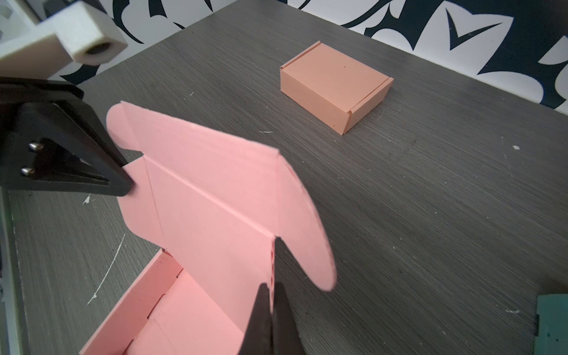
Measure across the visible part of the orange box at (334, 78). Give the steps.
Real span ≈ 11.1 cm
Edge pixels: (310, 112), (350, 57)
Apparent span = √((350 - 310)² + (112 - 57)²) = 68 px
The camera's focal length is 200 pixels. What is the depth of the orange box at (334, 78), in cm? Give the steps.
Distance = focal length × real span / apparent span = 200 × 11.1 / 68 = 32.6 cm
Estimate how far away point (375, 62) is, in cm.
39.5
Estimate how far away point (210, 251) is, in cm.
13.5
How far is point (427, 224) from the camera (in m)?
0.239
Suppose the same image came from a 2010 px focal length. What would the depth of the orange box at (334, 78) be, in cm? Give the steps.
Distance = focal length × real span / apparent span = 2010 × 11.1 / 68 = 328.1 cm
